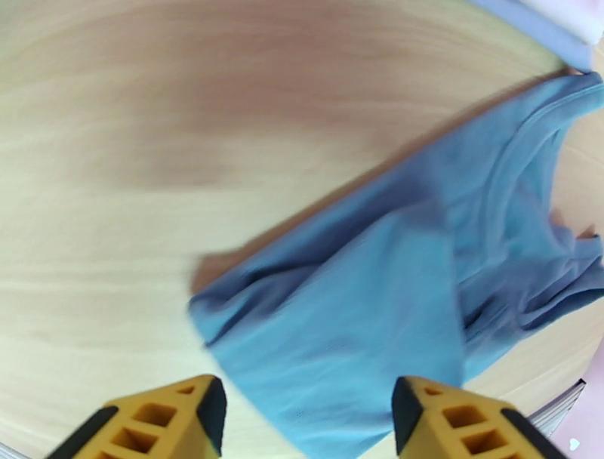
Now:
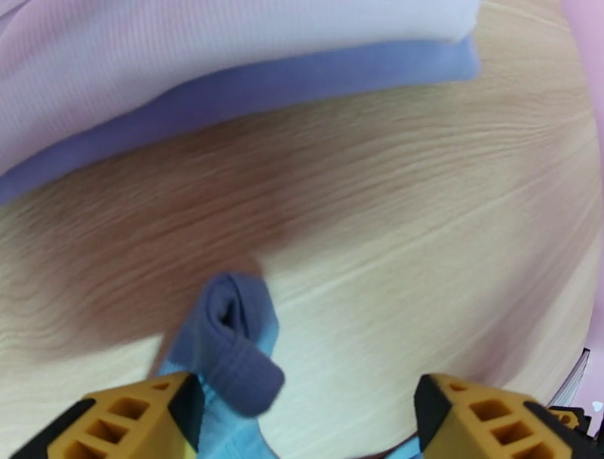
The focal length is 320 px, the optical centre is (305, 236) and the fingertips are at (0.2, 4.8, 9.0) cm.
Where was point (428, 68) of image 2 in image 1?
[565, 46]
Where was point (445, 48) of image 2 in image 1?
[580, 46]
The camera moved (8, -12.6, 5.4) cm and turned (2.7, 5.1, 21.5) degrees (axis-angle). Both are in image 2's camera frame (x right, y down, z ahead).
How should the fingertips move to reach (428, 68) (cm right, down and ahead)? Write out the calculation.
In image 1: (565, 46)
Lens distortion: too large to triangulate
Depth ≈ 10.2 cm
Right of the camera ≈ 4.7 cm
Down from the camera ≈ -6.5 cm
Offset = (right, down, depth) - fingertips = (4.7, -6.5, 10.2) - (0.2, 4.8, 9.0) = (4.5, -11.3, 1.2) cm
Between the fingers? no
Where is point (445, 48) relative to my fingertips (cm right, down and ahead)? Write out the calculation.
In image 1: (580, 46)
Lens distortion: too large to triangulate
Depth ≈ 9.5 cm
Right of the camera ≈ 5.3 cm
Down from the camera ≈ -7.2 cm
Offset = (right, down, depth) - fingertips = (5.3, -7.2, 9.5) - (0.2, 4.8, 9.0) = (5.1, -12.0, 0.5) cm
Between the fingers? no
